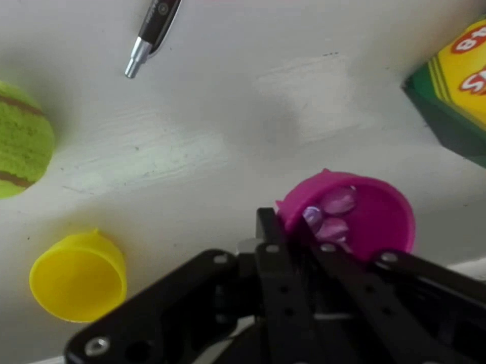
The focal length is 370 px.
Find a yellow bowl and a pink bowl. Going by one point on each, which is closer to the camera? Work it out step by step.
Yellow bowl: at (78, 283), depth ≈ 25.4 cm
Pink bowl: at (386, 212), depth ≈ 17.0 cm
Comparison: 17.0 < 25.4
Answer: pink bowl
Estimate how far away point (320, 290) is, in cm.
12.0
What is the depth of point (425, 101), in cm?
21.2
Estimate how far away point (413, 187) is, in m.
0.258
